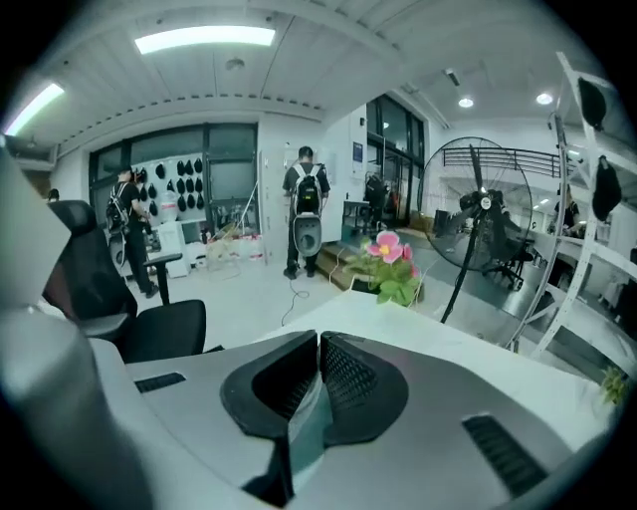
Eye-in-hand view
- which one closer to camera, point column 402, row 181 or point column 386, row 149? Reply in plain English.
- That would be point column 386, row 149.
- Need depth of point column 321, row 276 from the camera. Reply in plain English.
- 6.6 feet from the camera.
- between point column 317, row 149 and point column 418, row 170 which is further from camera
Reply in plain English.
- Farther: point column 418, row 170
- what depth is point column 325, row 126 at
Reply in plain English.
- 8.0 feet.
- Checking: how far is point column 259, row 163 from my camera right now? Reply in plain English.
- Depth: 6.8 feet.
